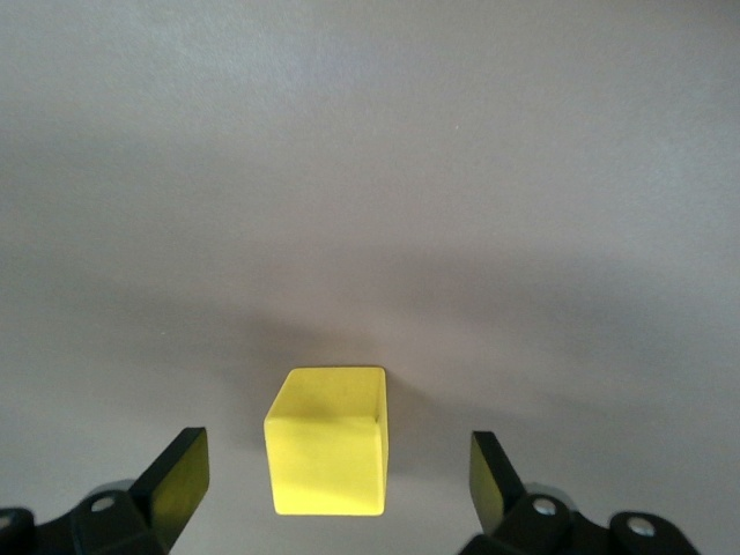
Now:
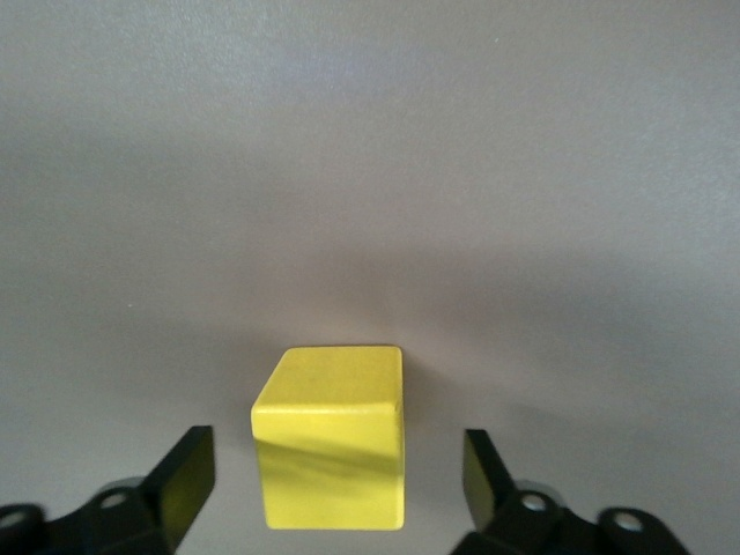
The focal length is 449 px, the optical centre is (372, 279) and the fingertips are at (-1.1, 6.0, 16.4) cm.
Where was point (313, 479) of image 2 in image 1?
[313, 475]
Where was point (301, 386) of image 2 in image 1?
[303, 402]
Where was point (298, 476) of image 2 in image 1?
[301, 473]
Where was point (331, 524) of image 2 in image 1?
[327, 510]
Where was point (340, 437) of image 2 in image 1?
[333, 443]
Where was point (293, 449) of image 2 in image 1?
[297, 452]
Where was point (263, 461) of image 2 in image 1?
[272, 462]
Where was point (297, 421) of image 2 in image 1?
[300, 430]
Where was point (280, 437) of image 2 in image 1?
[286, 443]
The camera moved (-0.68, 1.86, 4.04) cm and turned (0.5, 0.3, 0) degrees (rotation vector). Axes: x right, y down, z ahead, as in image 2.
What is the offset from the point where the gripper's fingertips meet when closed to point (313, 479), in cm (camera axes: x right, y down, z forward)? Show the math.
Match in image 1: (313, 475)
Lens distortion: small
With the camera's turn undone = (313, 475) rotated by (-0.5, -0.3, 0) degrees = (310, 480)
Shift in x = 310 - 313 = -3 px, too small to triangulate
Depth by eye ≈ 14.8 cm
Right of the camera = (x - centre x) * depth / focal length = (313 - 372) * 14.8 / 449 = -1.9 cm
Down from the camera = (y - centre y) * depth / focal length = (479 - 279) * 14.8 / 449 = 6.6 cm
From the fingertips = (right, down, depth) - fingertips = (-1.9, 6.6, 14.8) - (-1.1, 6.0, 16.4) = (-0.8, 0.6, -1.6) cm
Between the fingers? yes
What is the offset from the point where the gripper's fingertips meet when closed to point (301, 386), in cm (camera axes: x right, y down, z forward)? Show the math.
Match in image 1: (303, 402)
Lens distortion: small
With the camera's turn undone = (303, 402) rotated by (-0.5, -0.3, 0) degrees = (300, 406)
Shift in y = 406 - 386 = 20 px
Pixels from centre = 406 - 279 = 127 px
Depth = (focal length * move down - pixels from centre * move ahead) / shift = (449 * 1.86 - 127 * 4.04) / 20 = (835.14 - 513.08) / 20 = 322.06 / 20 = 16.1 cm
Right of the camera = (x - centre x) * depth / focal length = (301 - 372) * 16.1 / 449 = -2.5 cm
Down from the camera = (y - centre y) * depth / focal length = (386 - 279) * 16.1 / 449 = 3.8 cm
From the fingertips = (right, down, depth) - fingertips = (-2.5, 3.8, 16.1) - (-1.1, 6.0, 16.4) = (-1.4, -2.2, -0.3) cm
Between the fingers? no
